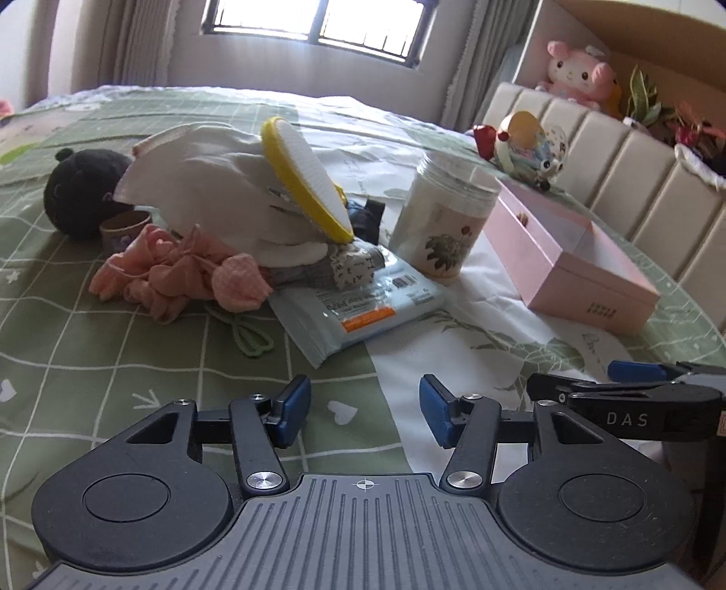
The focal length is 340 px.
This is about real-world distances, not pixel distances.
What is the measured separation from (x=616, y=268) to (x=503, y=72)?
6.297ft

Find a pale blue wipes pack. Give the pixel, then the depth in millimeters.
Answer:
(358, 309), 217 millimeters

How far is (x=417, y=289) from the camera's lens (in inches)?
9.83

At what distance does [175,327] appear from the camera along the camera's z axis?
0.586 ft

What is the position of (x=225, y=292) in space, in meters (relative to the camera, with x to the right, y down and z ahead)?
(-0.074, -0.004, 0.170)

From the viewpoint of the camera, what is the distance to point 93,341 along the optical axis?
14.9 cm

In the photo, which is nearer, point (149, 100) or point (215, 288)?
point (215, 288)

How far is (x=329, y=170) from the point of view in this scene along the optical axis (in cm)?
45.8

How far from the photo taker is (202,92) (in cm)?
80.9

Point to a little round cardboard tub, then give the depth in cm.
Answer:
[125,227], 20.3 cm

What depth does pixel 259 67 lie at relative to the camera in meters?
1.617

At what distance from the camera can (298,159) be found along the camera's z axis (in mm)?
204

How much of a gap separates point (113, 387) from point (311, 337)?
117 millimetres

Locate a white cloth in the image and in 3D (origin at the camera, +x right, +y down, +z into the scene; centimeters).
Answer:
(208, 182), at (-9.6, -7.2, 18.5)

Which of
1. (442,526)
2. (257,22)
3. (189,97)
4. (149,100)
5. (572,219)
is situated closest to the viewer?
(442,526)

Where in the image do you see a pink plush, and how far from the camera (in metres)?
[576, 73], 1.020 metres

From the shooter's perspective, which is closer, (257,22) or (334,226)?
(334,226)

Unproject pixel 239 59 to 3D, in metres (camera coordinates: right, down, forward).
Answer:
(-0.746, -1.422, 1.546)

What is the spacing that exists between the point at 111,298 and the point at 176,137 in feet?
0.377

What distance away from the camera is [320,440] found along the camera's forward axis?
153 mm

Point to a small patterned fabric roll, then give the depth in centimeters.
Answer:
(354, 268), 22.2 centimeters

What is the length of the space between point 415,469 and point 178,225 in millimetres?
194

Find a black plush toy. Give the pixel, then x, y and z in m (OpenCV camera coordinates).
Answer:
(81, 195), at (-0.213, -0.078, 0.180)
